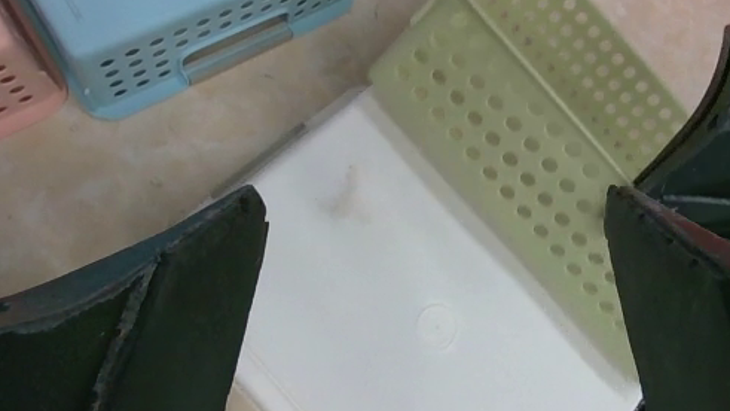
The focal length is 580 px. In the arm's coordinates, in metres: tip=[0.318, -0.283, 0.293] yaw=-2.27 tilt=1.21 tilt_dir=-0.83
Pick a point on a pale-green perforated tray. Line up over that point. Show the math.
Pale-green perforated tray: pixel (530, 103)
Where the gripper would land: (330, 265)
Gap right in the image: about 0.091 m
Gap up in the image: about 0.080 m
Image right, in the arm's axes = (cos(yaw), sin(yaw)) = (cos(-2.27), sin(-2.27)) = (-0.644, -0.765)
Image up, in the arm's axes = (-sin(yaw), cos(yaw)) = (0.765, -0.644)
Move = gap right * image right + gap up * image up = 0.091 * (-0.644, -0.765) + 0.080 * (0.765, -0.644) = (0.003, -0.121) m
New position = tip + move = (0.318, -0.283) + (0.003, -0.121) = (0.321, -0.404) m
Length of the move = sqrt(0.003^2 + (-0.121)^2) = 0.121 m
Lined up to begin with (within 0.02 m)? 0.121 >= 0.02, so no
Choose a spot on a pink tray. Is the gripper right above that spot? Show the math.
Pink tray: pixel (3, 90)
Where the gripper would land: (330, 265)
Gap right in the image: about -0.186 m
Gap up in the image: about 0.094 m
Image right, in the arm's axes = (cos(yaw), sin(yaw)) = (cos(-2.27), sin(-2.27)) = (-0.644, -0.765)
Image up, in the arm's axes = (-sin(yaw), cos(yaw)) = (0.765, -0.644)
Move = gap right * image right + gap up * image up = -0.186 * (-0.644, -0.765) + 0.094 * (0.765, -0.644) = (0.192, 0.082) m
New position = tip + move = (0.318, -0.283) + (0.192, 0.082) = (0.510, -0.201) m
Length of the move = sqrt(0.192^2 + 0.082^2) = 0.209 m
Lined up (within 0.02 m)? 0.209 >= 0.02, so no
